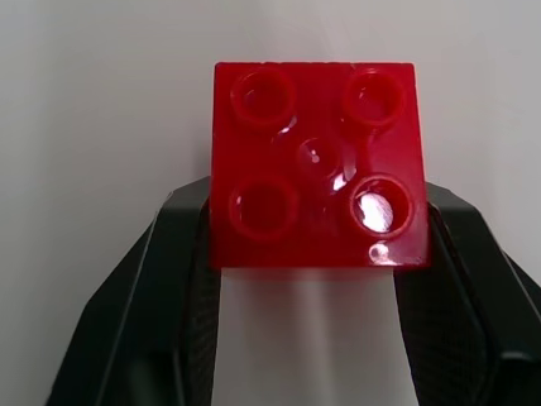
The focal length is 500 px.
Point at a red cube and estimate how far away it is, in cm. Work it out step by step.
Position in the image: (317, 165)
Edges: (211, 165), (422, 165)
Size in the image = 422 - 211 = 211 px
Actual size: about 3.2 cm
Distance = focal length * actual size / size in the image = 500 * 3.2 / 211 = 7.6 cm
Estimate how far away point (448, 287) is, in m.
0.066
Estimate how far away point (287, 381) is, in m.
0.098
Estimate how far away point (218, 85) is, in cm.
7.8
